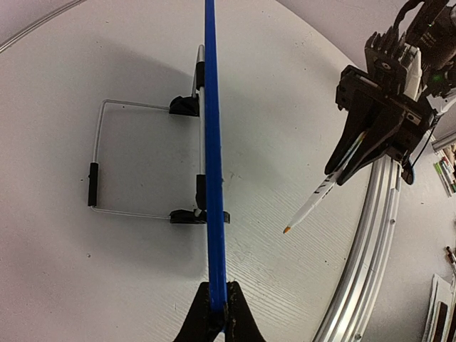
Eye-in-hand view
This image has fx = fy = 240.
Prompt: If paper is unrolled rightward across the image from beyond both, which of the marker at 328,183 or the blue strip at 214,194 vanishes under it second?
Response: The marker.

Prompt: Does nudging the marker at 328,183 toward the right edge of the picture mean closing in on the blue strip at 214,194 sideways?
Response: No.

